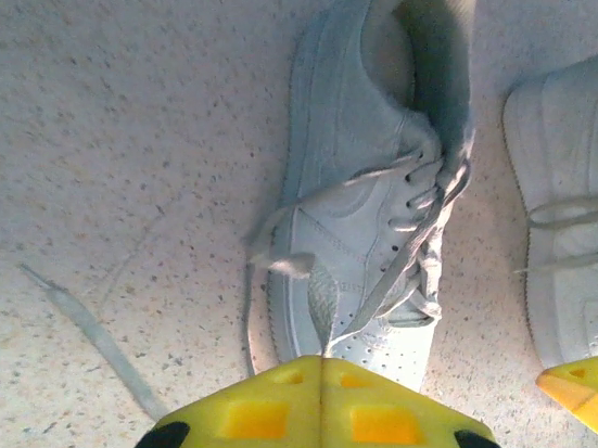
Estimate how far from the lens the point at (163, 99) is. approximately 10.1 in
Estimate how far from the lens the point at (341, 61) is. approximately 8.7 in
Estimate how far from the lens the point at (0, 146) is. approximately 8.8 in
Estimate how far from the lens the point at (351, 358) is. approximately 9.3 in
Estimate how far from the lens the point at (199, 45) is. approximately 10.4 in
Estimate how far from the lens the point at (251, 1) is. approximately 11.0 in
